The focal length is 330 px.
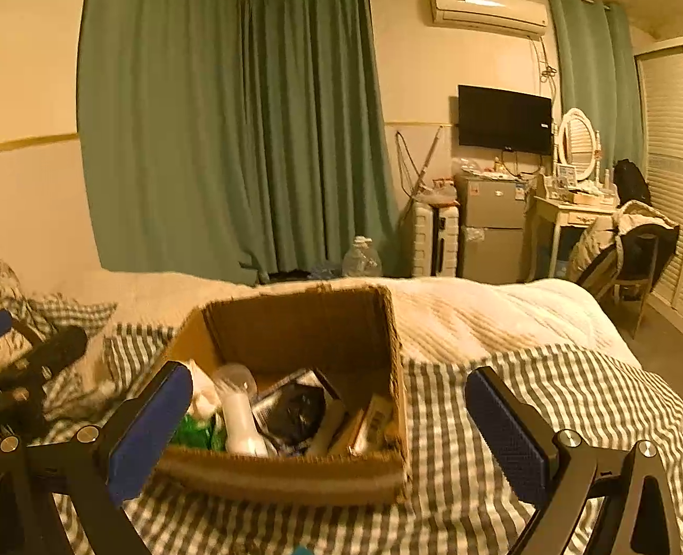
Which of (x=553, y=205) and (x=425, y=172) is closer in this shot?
(x=553, y=205)

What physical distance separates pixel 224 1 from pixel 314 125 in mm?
1158

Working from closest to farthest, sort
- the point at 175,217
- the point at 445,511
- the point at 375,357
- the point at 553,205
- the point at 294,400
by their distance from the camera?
the point at 445,511 < the point at 294,400 < the point at 375,357 < the point at 175,217 < the point at 553,205

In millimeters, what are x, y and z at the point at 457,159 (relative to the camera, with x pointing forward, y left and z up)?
(2049, -798, 802)

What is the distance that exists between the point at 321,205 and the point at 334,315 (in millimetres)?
2078

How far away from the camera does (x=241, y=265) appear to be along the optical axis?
82.78 inches

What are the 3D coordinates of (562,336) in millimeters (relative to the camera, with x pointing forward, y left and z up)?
(462, -377, -102)

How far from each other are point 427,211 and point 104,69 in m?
1.734

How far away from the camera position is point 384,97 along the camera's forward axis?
6.557ft

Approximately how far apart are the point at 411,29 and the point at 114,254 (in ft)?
7.390

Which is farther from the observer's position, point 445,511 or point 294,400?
point 294,400

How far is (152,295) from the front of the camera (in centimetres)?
70.4

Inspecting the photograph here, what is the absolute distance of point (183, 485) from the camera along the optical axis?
0.284m

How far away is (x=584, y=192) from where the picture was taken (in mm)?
1746

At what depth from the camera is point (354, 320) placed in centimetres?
41.9

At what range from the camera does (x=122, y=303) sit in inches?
26.15

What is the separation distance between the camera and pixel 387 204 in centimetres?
223.8

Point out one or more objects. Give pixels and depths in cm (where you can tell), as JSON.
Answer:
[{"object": "black TV", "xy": [503, 118], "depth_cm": 184.9}, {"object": "jacket", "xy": [623, 245]}]
